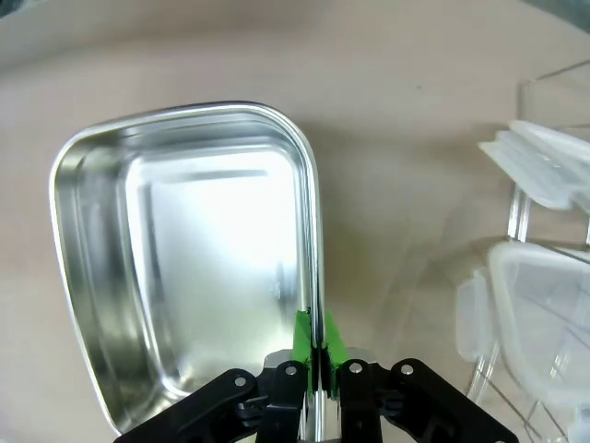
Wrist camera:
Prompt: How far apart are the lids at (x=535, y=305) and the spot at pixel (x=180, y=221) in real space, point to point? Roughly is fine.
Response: 266 mm.

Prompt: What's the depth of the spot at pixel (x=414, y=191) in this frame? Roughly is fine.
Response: 206 mm.

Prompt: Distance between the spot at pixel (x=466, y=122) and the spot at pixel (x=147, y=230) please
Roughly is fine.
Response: 217 mm.

